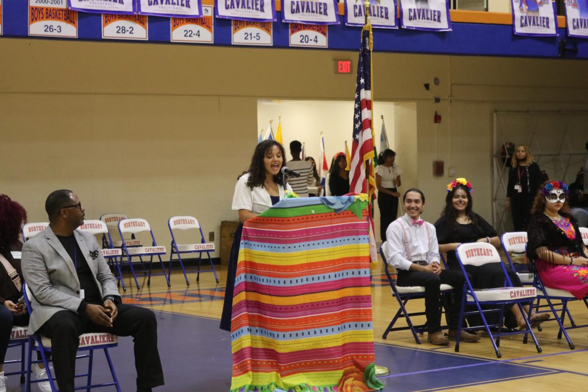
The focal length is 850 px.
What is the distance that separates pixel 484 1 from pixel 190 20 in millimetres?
6047

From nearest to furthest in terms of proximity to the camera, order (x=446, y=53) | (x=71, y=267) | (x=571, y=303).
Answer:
(x=71, y=267), (x=571, y=303), (x=446, y=53)

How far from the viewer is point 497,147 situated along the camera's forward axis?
14.9 metres

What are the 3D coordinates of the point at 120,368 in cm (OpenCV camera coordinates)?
(-121, 120, 589)

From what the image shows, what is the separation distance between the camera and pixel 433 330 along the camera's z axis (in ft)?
21.4

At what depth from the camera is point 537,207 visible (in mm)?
6852

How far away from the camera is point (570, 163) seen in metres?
15.5

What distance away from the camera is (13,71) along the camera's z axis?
446 inches

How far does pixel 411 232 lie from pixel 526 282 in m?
1.30

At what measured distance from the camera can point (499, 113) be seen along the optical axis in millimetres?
14906

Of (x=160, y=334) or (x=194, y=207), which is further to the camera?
(x=194, y=207)

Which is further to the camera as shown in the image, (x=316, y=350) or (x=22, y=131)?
(x=22, y=131)

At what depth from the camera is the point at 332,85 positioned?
13.5 m

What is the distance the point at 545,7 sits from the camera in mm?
11688

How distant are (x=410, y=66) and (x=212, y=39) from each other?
16.9 ft

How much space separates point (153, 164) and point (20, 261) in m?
6.89

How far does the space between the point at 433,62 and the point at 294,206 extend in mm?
10019

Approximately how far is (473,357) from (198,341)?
219cm

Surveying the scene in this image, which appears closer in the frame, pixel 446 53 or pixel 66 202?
pixel 66 202

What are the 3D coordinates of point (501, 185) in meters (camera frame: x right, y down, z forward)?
(3.65, -0.18, 14.90)

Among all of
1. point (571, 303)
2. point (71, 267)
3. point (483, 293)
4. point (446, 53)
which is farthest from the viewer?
point (446, 53)

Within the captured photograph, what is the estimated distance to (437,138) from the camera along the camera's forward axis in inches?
567

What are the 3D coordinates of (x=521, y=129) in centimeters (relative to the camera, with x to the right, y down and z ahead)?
(404, -118, 1505)
